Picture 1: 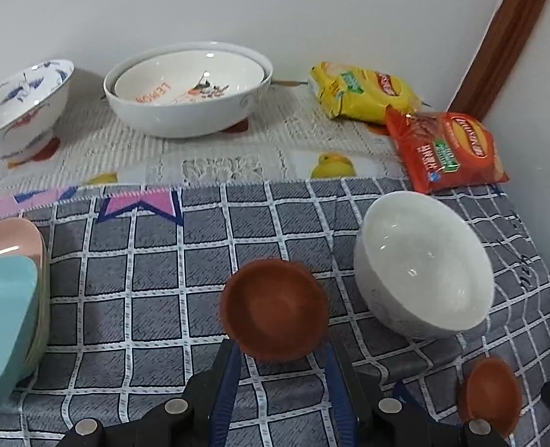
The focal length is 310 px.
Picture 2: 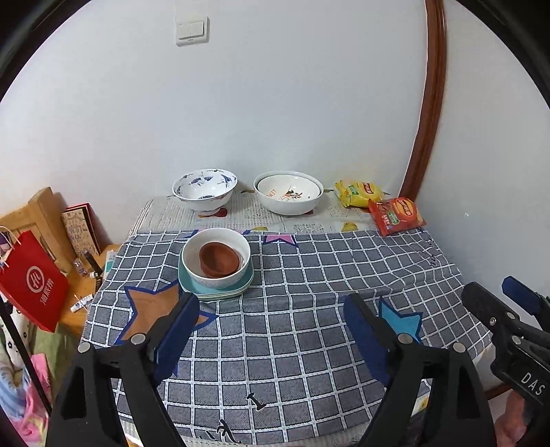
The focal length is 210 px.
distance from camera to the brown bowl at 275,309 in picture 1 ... 21.1 centimeters.
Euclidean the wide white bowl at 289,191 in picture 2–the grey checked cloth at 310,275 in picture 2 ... 31.7 centimeters.
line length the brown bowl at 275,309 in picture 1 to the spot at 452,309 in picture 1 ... 14.5 centimeters.
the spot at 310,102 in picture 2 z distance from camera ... 52.6 centimeters.
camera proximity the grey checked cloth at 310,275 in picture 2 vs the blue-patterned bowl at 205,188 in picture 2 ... The grey checked cloth.
